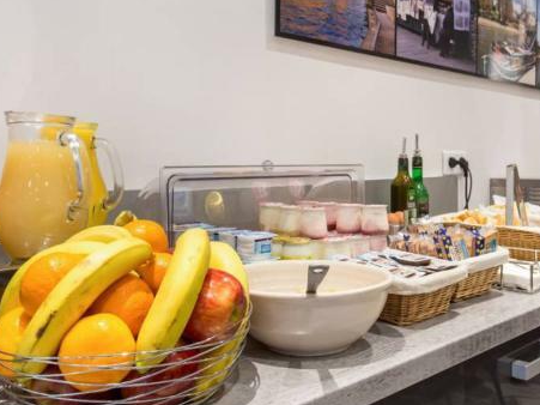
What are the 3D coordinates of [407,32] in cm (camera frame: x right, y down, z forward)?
(46, -57, 187)

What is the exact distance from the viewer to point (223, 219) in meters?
1.32

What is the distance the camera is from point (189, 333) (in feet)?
2.25

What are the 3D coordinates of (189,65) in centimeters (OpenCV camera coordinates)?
(-19, -32, 134)

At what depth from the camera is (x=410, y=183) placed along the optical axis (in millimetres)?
1768

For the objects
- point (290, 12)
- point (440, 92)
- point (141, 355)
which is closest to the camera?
point (141, 355)

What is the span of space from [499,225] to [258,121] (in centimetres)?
68

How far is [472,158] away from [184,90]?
133cm

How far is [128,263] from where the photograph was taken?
2.19 ft

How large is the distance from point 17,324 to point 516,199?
125 centimetres

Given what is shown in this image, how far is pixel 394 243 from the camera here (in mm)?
1256

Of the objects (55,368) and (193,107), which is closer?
(55,368)

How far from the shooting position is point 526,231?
1400 mm

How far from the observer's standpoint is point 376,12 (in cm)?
174

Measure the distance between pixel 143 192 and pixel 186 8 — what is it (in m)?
0.44

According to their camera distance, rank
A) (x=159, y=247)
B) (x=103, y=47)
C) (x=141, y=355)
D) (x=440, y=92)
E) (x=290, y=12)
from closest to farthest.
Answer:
(x=141, y=355) → (x=159, y=247) → (x=103, y=47) → (x=290, y=12) → (x=440, y=92)

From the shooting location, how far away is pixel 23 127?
92 centimetres

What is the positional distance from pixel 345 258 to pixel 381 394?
1.24 ft

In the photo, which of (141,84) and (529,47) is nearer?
(141,84)

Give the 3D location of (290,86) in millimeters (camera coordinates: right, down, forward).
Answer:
(56, -318, 1555)

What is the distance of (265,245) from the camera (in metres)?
1.12

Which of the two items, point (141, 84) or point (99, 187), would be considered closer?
point (99, 187)

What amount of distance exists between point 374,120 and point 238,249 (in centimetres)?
87
